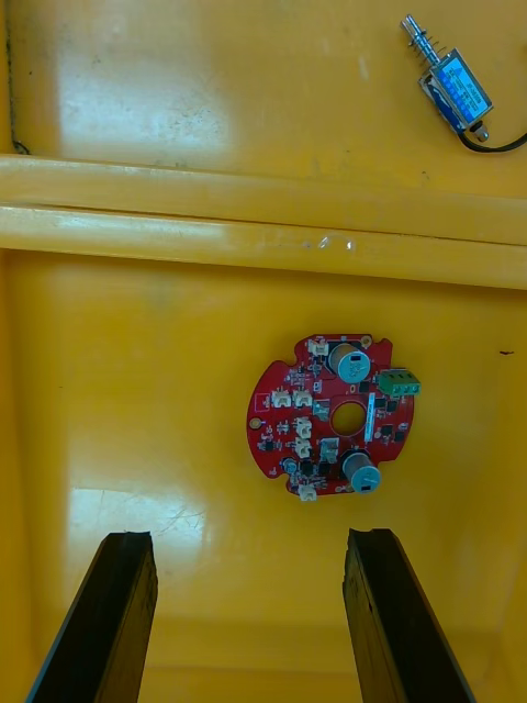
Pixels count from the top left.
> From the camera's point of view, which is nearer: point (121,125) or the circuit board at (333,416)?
Point (121,125)
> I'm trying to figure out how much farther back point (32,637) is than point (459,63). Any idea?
Approximately 76 millimeters
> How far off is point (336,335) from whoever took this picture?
Approximately 215 millimeters
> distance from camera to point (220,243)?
Approximately 145 millimeters
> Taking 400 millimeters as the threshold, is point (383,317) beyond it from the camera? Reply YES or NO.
NO
